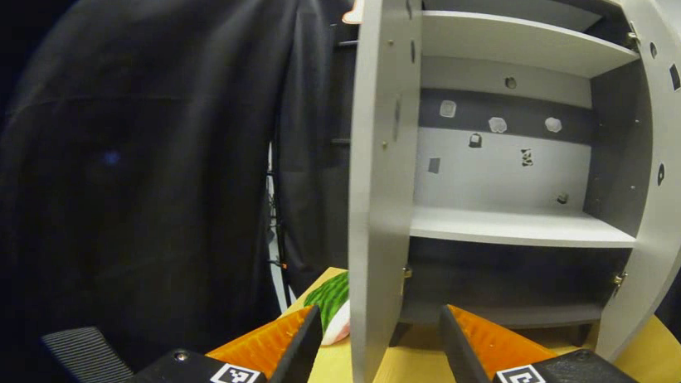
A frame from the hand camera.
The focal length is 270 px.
<question>Of the two, the spot at pixel 235,176 and the spot at pixel 558,341, which one is farther back?</question>
<answer>The spot at pixel 235,176 is more distant.</answer>
<question>Of the two, the spot at pixel 373,320 and the spot at pixel 500,97, which one is farther back?</question>
<answer>The spot at pixel 500,97 is more distant.</answer>
<question>Of the two, the spot at pixel 263,55 and the spot at pixel 471,65, which one is farther back?</question>
<answer>The spot at pixel 263,55 is more distant.</answer>
<question>Estimate how far from the lens the spot at pixel 195,215 is.</question>
<answer>0.603m from the camera.</answer>
<question>Please compute the straight-line distance between the spot at pixel 373,320 and the spot at pixel 263,55.</question>
<answer>Roughly 0.826m in a straight line.</answer>
<question>Estimate the true distance between the spot at pixel 500,97 and the spot at pixel 471,65.</question>
<answer>I'd say 0.122m.</answer>
